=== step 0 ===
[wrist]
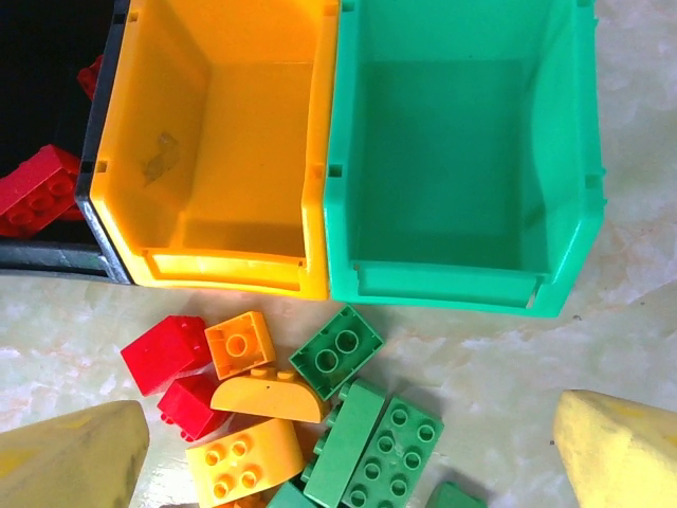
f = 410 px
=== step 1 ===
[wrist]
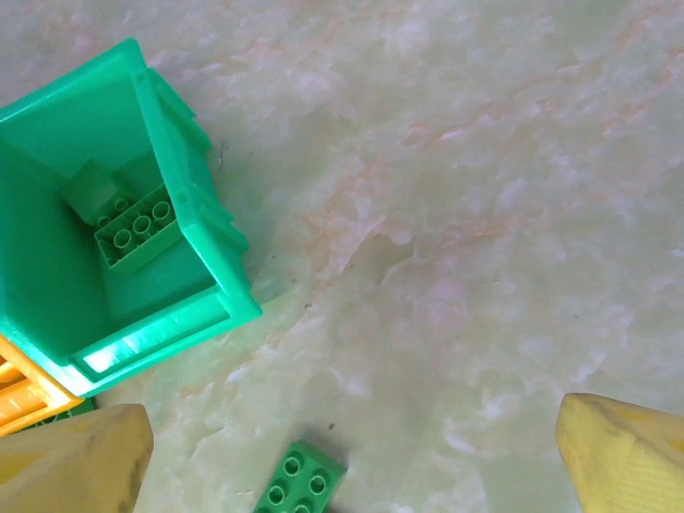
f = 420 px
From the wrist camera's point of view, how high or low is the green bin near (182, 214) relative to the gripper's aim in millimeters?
5 mm up.

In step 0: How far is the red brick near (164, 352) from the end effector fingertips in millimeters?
183 mm.

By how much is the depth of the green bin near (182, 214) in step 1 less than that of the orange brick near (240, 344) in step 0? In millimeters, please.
43 mm.

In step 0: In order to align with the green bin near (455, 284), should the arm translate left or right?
Right.

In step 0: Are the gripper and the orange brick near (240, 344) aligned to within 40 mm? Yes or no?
No.

